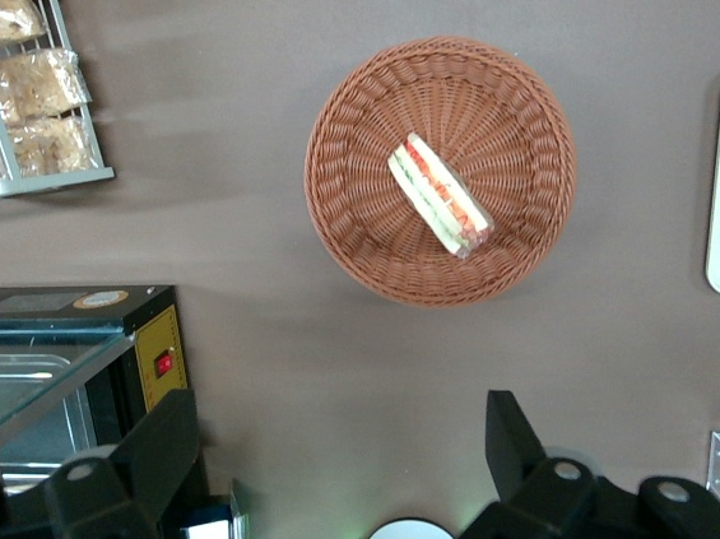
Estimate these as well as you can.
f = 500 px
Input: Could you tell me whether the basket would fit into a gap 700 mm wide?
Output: Yes
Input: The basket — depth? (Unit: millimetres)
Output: 594
